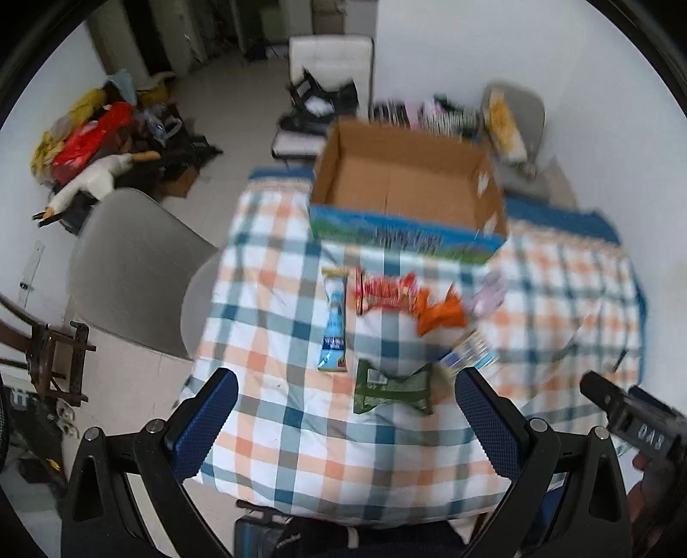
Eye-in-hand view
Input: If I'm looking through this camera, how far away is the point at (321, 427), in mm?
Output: Maybe 352 millimetres.
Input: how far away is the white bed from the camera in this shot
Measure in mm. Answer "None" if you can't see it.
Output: None
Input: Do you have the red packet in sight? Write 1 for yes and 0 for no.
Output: 1
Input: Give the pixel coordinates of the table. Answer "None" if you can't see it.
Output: (301, 451)
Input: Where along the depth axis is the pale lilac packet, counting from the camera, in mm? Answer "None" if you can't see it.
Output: I'd estimate 434 millimetres.
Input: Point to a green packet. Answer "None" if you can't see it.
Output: (391, 389)
